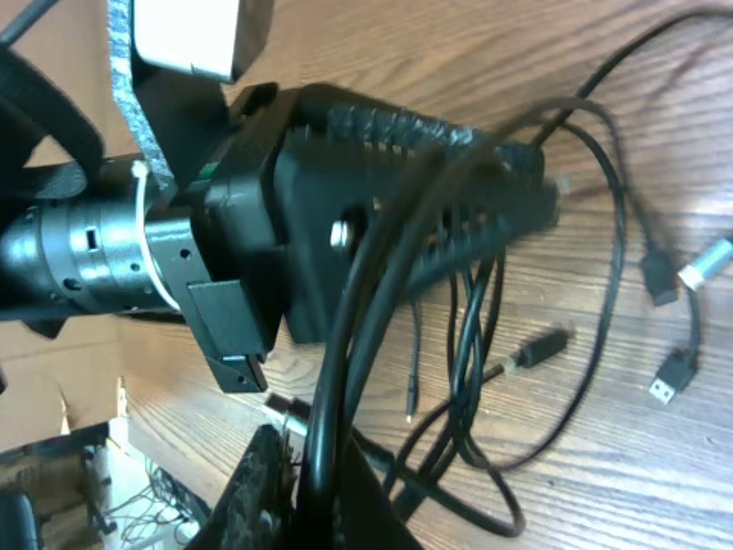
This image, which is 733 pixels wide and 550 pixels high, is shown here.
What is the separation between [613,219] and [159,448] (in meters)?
0.77

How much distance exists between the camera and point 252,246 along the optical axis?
5.13 inches

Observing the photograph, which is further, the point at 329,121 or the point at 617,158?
the point at 617,158

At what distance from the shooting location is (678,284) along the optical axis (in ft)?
1.01

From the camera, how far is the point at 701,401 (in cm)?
30.5

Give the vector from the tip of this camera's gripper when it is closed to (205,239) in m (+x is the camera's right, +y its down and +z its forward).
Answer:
(-0.033, -0.044, 0.030)

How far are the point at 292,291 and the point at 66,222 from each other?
0.08 metres

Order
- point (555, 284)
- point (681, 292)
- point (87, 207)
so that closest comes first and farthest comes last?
point (87, 207) < point (681, 292) < point (555, 284)

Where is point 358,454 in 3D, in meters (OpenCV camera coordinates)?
(-0.002, 0.030, 0.082)

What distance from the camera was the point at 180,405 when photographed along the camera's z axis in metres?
0.74

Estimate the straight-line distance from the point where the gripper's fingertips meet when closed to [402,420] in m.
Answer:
0.38

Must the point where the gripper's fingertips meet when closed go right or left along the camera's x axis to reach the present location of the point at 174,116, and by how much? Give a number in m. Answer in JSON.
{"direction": "left", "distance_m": 0.045}

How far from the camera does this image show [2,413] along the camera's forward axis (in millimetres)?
740

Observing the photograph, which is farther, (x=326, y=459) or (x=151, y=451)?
(x=151, y=451)

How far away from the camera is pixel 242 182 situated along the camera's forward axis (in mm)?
123

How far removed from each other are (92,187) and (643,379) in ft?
1.07

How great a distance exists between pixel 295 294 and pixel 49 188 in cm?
9.0

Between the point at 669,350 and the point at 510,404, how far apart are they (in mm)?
114

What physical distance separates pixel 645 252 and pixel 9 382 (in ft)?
2.90

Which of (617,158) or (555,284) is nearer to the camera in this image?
(617,158)

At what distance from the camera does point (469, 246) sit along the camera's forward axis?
15.5 centimetres

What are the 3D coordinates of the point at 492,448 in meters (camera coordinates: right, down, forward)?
(0.097, 0.135, 0.397)

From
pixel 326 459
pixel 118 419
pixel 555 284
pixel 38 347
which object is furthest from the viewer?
pixel 118 419

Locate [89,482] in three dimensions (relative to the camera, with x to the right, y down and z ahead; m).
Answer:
(-2.054, 1.538, 3.485)

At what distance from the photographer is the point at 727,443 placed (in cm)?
29.9

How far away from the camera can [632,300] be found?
0.32 m

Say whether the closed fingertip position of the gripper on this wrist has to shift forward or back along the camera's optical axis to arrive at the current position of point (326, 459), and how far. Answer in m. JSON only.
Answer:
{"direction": "back", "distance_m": 0.019}
